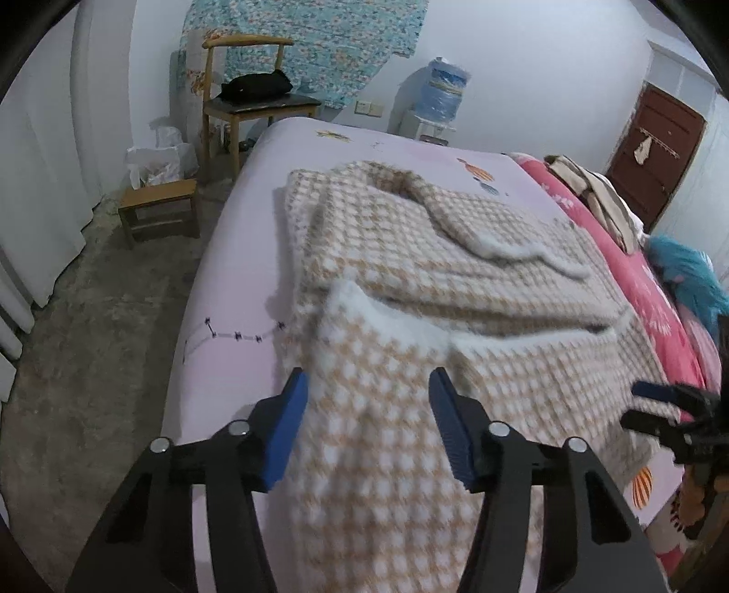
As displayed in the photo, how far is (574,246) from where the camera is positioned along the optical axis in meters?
0.289

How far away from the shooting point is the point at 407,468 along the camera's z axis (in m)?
0.122

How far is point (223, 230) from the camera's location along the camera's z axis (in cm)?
23.1

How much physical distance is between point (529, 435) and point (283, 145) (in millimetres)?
450

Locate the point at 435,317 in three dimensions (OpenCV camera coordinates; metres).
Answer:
(0.048, 0.007, 0.184)

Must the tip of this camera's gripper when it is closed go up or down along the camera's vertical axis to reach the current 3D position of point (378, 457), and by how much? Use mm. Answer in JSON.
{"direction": "down", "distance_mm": 39}

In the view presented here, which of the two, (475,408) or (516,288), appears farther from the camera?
(516,288)

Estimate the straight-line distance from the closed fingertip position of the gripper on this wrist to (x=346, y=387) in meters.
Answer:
0.009

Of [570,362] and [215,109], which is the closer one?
[570,362]

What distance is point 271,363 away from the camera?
0.526ft

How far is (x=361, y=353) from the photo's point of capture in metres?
0.144

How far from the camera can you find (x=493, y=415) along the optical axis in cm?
14.2

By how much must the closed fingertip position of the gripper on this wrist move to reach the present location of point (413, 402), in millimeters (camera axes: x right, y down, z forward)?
(27, 16, 14)

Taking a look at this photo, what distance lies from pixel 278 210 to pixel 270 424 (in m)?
0.223

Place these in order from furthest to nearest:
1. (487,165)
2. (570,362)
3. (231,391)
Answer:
(487,165) → (570,362) → (231,391)

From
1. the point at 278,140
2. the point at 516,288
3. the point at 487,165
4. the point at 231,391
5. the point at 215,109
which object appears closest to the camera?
the point at 231,391

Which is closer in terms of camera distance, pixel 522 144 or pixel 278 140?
pixel 278 140

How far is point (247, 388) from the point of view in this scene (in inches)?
5.81

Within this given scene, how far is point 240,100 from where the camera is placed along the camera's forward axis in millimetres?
772

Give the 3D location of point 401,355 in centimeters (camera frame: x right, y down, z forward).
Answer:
(2.1, 2.7, 15.7)

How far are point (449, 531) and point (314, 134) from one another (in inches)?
20.58

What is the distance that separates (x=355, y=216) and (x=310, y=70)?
1.595 meters

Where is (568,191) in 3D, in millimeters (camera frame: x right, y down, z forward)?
(500, -282, 507)

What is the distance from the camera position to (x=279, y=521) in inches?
4.18

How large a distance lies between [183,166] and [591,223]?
155.7cm

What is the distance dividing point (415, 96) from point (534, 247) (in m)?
1.712

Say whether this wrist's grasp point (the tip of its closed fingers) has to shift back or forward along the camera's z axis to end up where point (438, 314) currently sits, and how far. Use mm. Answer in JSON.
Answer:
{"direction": "forward", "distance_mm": 54}
